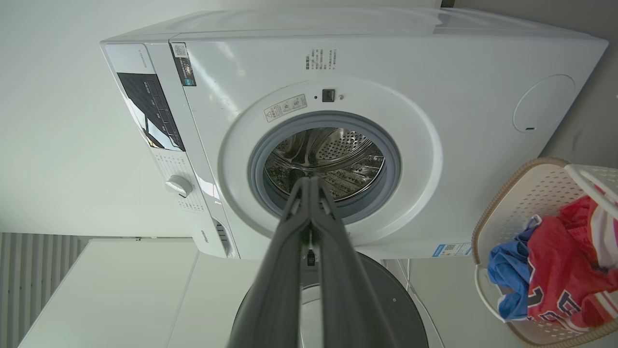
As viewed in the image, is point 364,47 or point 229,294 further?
point 229,294

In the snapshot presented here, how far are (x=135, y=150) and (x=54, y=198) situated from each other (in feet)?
2.363

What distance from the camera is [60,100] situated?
3.284 ft

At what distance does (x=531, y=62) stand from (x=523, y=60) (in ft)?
0.053

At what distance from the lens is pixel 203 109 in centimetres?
41.8

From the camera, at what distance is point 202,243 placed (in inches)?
27.16

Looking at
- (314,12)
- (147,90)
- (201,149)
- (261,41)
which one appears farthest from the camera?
(314,12)

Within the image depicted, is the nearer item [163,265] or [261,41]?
[261,41]

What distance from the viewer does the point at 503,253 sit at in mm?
470

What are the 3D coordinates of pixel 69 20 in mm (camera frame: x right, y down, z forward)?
(-857, -552, 819)

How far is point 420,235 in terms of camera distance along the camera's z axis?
2.149 feet

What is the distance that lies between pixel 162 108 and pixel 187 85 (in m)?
0.076

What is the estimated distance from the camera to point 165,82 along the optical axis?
391mm

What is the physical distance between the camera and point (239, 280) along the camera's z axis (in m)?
1.272

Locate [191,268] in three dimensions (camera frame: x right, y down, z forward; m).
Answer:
(-0.649, 0.544, 1.351)

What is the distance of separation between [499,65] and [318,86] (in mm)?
294

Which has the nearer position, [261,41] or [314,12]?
[261,41]

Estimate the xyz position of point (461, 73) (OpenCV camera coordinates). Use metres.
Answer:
(0.251, -0.159, 0.380)

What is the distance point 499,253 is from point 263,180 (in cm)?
50.8

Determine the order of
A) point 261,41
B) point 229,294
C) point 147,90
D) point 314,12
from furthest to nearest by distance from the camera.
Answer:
point 229,294, point 314,12, point 147,90, point 261,41

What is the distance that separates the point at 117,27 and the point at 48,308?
1.421 metres

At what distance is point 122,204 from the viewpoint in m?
1.387

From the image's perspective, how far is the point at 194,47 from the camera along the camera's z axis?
1.159ft
